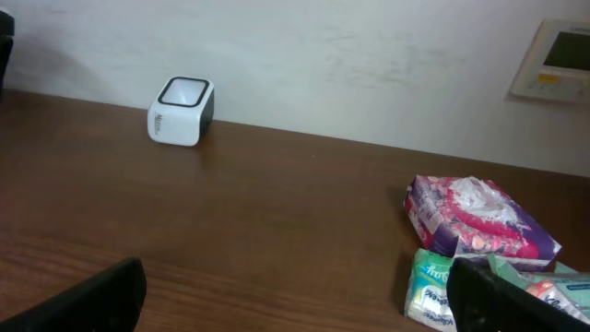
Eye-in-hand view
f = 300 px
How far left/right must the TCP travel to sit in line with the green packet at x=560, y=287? 24.3 cm to the right
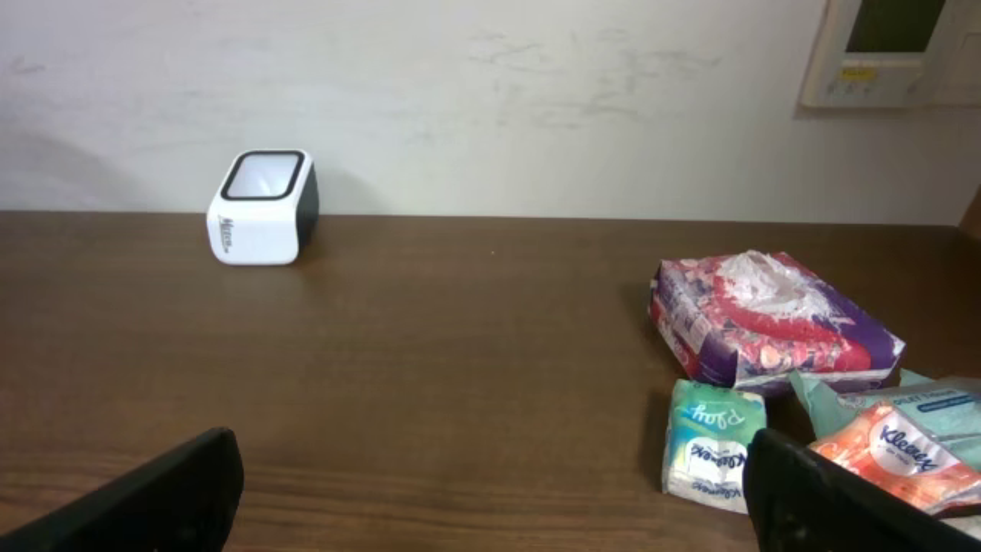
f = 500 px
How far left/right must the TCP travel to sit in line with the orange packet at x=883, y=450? 19.8 cm to the right
